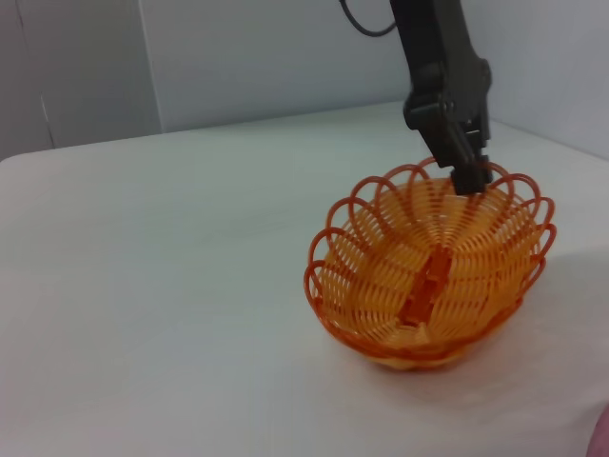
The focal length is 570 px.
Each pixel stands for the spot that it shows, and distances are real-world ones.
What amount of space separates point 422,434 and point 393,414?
1.8cm

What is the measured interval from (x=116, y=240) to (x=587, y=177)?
1.413 feet

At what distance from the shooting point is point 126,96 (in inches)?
42.21

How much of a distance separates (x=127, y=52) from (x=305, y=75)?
395 mm

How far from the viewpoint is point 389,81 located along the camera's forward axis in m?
0.872

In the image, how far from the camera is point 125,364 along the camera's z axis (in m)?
0.327

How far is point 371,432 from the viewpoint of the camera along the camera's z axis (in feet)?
0.881

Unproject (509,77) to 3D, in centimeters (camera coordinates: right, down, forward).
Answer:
(24.0, -18.4, 70.1)

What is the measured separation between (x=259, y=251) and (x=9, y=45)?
0.793 meters

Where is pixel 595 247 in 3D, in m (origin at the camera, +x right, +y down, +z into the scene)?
(0.206, 0.012, 0.421)

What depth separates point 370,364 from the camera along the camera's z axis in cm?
31.3

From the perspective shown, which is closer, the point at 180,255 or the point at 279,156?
the point at 180,255

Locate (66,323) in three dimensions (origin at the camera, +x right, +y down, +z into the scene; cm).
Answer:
(-15.5, 5.9, 36.8)

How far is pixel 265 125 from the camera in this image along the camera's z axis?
2.637 feet

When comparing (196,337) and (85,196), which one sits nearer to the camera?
(196,337)

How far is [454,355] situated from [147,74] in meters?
0.649

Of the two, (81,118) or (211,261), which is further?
(81,118)

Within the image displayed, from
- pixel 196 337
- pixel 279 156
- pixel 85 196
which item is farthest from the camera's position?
pixel 279 156

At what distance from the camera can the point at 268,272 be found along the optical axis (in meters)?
0.413

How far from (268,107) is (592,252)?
0.529 metres

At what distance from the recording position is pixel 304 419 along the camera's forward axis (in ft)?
0.915

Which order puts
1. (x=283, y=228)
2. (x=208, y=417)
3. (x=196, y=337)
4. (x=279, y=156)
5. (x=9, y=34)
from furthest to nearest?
1. (x=9, y=34)
2. (x=279, y=156)
3. (x=283, y=228)
4. (x=196, y=337)
5. (x=208, y=417)

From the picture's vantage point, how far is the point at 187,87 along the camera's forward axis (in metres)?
0.793
